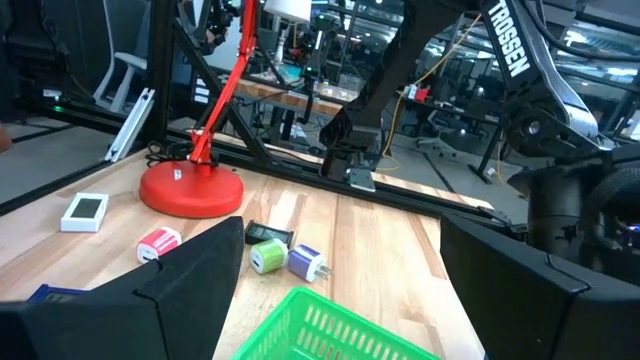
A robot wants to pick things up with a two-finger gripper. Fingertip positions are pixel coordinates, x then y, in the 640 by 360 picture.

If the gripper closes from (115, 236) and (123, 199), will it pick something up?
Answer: No

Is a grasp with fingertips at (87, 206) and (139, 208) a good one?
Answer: No

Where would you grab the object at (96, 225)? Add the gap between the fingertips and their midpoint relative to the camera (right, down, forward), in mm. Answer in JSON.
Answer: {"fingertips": [[58, 214], [115, 215]], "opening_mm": 57, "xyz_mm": [-276, 46, 387]}

